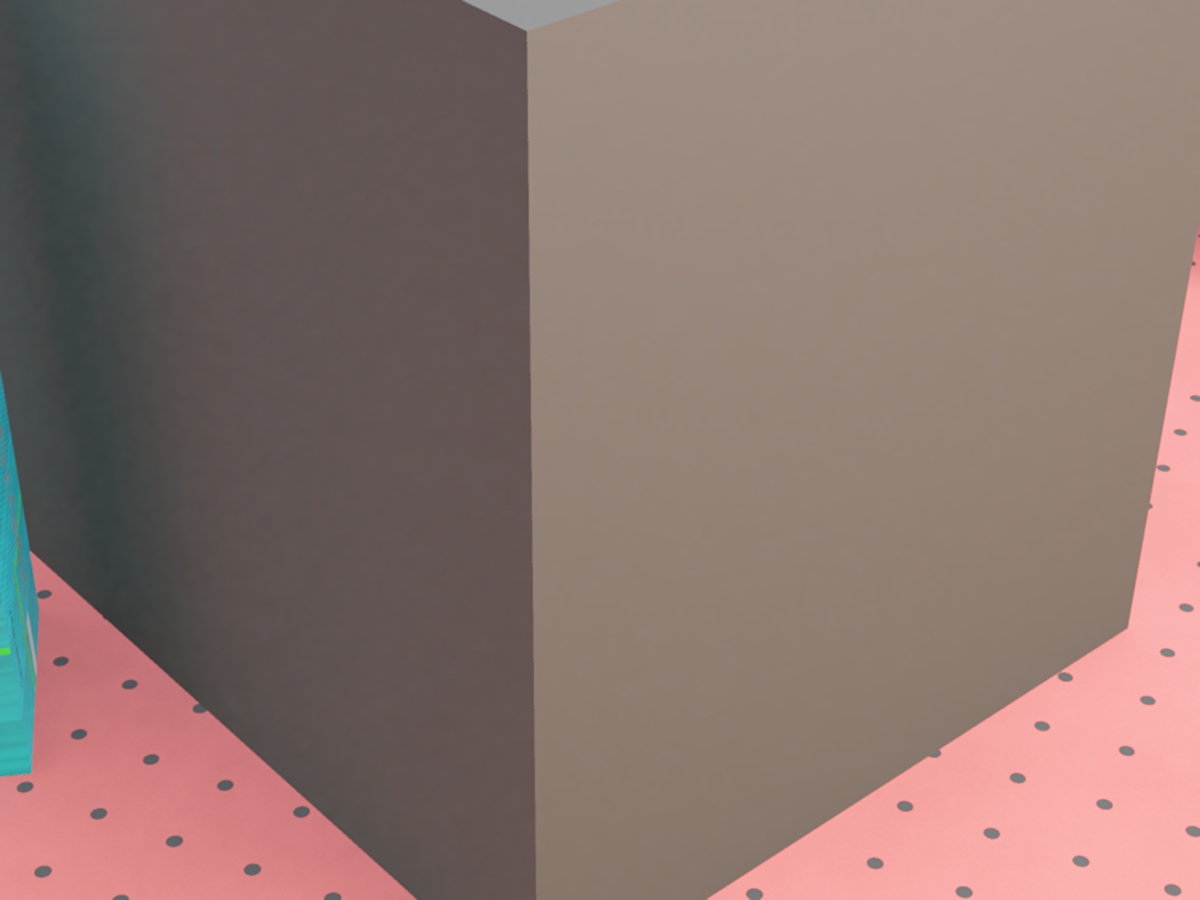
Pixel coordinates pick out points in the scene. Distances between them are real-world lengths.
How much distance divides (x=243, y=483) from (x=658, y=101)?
156 millimetres

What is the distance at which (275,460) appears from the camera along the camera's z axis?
47.2cm

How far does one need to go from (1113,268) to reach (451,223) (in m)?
0.180

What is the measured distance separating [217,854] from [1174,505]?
11.28 inches

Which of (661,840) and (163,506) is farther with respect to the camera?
(163,506)

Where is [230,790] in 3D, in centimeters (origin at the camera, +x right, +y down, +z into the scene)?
(-8.7, 8.0, 52.7)

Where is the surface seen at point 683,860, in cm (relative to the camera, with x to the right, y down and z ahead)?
(1.8, 8.9, 48.5)

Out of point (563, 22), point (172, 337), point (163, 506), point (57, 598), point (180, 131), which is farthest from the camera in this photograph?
point (57, 598)

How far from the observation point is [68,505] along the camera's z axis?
572mm

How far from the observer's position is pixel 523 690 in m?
0.426

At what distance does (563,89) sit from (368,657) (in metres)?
0.157

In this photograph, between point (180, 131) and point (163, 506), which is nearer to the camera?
point (180, 131)

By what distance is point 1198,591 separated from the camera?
595mm

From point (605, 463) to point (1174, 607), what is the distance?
0.782 feet

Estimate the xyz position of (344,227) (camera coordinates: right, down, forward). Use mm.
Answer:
(-47, -41, 415)

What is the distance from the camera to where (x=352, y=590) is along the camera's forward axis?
466 mm

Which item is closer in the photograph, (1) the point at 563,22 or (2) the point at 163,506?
(1) the point at 563,22

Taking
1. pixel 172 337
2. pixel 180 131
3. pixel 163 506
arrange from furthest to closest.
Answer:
pixel 163 506, pixel 172 337, pixel 180 131

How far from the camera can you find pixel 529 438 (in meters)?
0.392

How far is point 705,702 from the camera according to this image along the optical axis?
0.464 meters

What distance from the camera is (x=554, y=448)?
0.397 meters

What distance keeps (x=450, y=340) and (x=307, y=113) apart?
0.167 feet

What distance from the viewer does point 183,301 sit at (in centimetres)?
47.8
